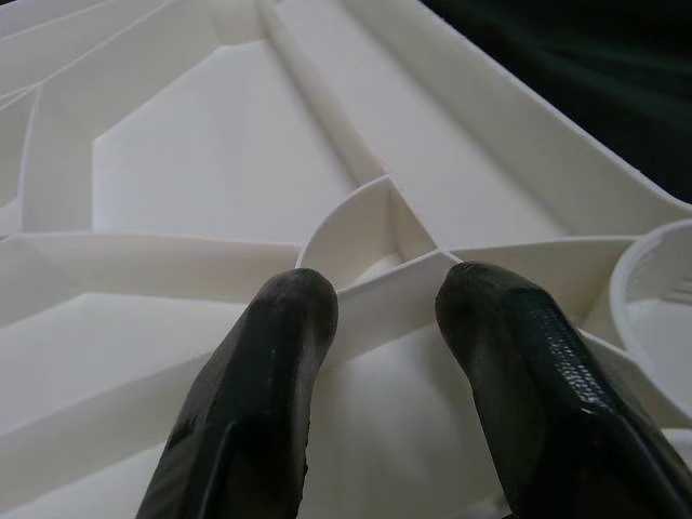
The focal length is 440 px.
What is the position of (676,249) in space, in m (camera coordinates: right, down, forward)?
(0.073, -0.002, 0.097)

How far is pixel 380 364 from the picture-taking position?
119 mm

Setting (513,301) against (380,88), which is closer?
(513,301)

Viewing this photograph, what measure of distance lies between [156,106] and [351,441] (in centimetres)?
18.5

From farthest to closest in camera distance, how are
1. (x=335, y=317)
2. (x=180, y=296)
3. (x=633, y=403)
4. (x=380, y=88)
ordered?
1. (x=380, y=88)
2. (x=180, y=296)
3. (x=335, y=317)
4. (x=633, y=403)

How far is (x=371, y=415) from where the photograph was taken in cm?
10.9

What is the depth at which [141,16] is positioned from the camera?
0.207 m

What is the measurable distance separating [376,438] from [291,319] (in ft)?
0.161

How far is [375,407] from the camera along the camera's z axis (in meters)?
0.111

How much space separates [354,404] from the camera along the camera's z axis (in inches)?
4.44

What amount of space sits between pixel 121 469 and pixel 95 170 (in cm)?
12.8

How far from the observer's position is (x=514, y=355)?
0.214 feet

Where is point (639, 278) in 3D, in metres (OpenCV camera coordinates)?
(0.069, 0.005, 0.104)

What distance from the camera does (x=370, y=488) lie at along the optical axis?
0.099 m

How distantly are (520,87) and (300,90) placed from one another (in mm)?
97

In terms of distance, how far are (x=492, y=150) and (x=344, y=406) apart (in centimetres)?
10.5

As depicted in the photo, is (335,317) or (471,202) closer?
(335,317)

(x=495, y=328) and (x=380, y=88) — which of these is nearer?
(x=495, y=328)

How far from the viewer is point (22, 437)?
104mm

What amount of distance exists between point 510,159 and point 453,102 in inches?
1.32

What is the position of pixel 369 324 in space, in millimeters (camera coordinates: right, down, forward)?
(5, 17, 116)

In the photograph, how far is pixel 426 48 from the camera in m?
0.183

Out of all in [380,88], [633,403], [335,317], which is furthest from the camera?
[380,88]
